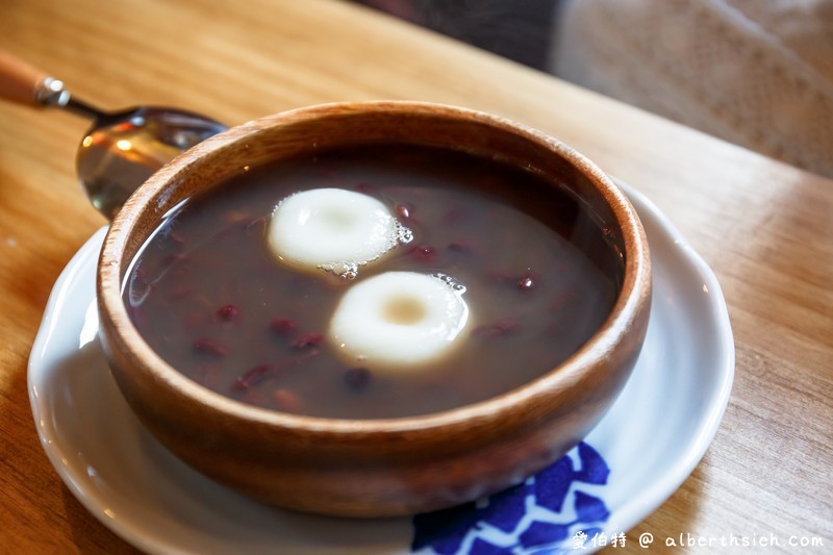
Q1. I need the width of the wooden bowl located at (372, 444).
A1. The real width of the wooden bowl located at (372, 444) is roughly 12.9 cm.

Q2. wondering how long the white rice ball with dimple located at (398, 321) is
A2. The real-world length of the white rice ball with dimple located at (398, 321) comes to approximately 3.8 cm.

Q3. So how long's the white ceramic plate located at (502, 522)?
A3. Measured end to end, the white ceramic plate located at (502, 522) is approximately 17.7 cm.

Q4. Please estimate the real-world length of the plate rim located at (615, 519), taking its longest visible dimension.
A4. Taking its longest dimension, the plate rim located at (615, 519) measures about 18.5 cm.

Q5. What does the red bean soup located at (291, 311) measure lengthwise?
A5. Taking its longest dimension, the red bean soup located at (291, 311) measures about 13.9 cm.

